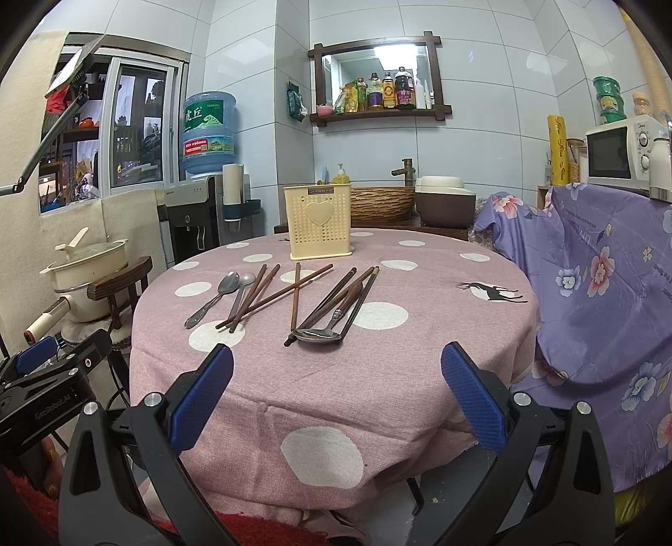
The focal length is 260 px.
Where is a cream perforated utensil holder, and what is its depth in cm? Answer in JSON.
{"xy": [317, 222], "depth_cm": 52.3}
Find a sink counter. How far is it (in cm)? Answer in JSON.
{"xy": [378, 206], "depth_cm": 95.9}
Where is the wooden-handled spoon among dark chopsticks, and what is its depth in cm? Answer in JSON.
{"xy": [332, 319], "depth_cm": 28.8}
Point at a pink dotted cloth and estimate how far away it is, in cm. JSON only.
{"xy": [420, 294], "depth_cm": 34.5}
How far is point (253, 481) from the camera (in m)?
0.147
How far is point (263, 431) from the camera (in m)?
0.167
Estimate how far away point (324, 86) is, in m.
1.213
